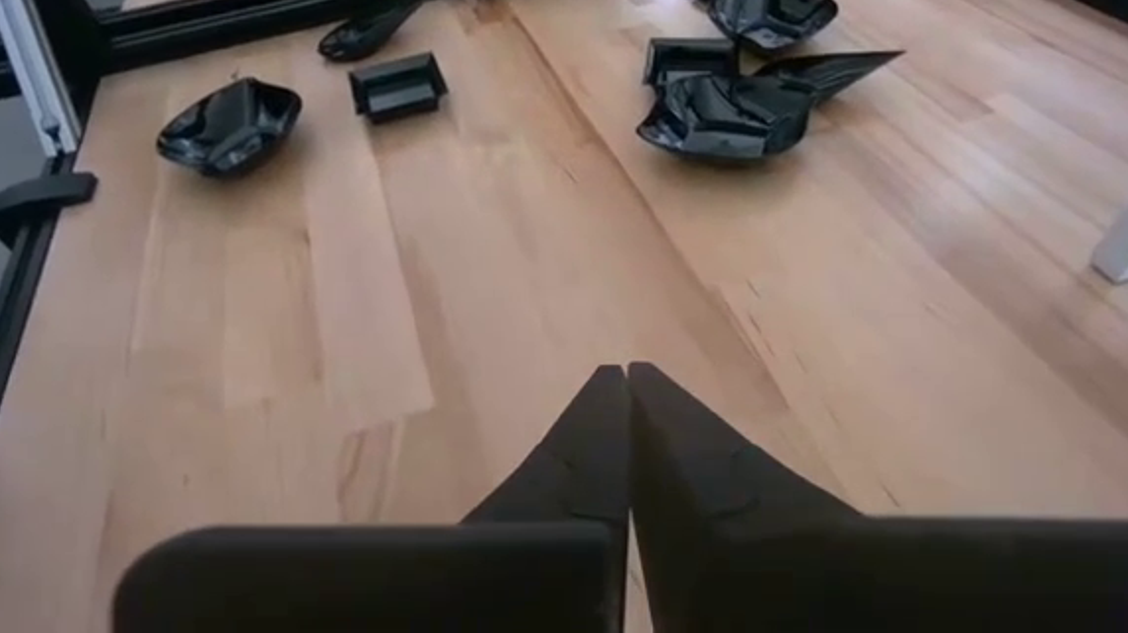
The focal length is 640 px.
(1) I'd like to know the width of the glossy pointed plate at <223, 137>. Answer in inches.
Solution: About 3.3 inches.
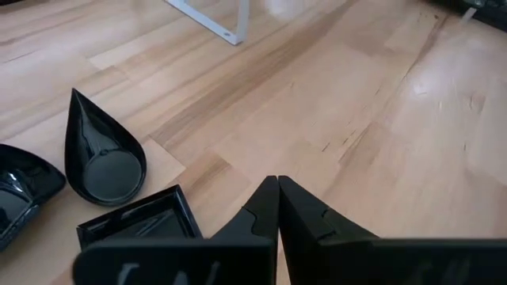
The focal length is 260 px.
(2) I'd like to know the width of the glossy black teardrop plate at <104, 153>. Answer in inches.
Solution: About 2.6 inches.
